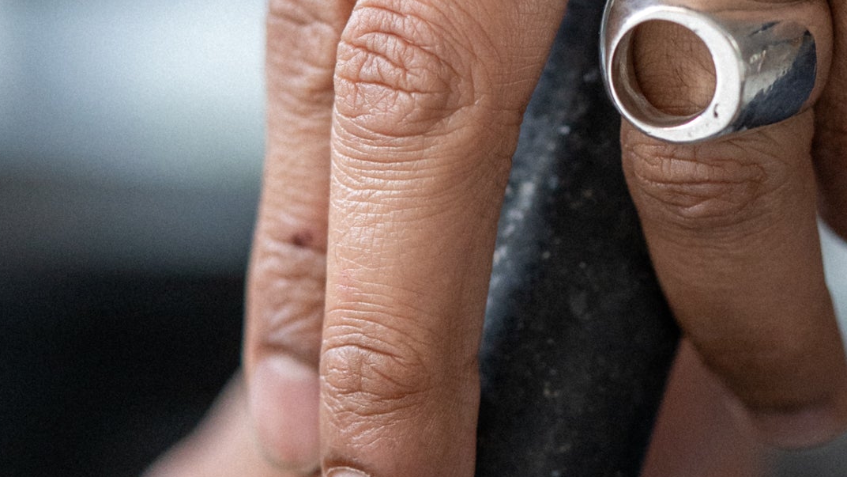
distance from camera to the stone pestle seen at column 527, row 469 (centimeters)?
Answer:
About 31 cm
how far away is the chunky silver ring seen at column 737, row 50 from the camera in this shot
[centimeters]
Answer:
About 28 cm
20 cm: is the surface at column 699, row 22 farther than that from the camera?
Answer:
Yes
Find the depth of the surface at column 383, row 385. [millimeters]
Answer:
About 292 mm
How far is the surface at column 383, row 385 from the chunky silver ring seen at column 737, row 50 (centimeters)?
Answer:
About 5 cm
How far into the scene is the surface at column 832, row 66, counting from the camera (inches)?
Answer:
About 12 in
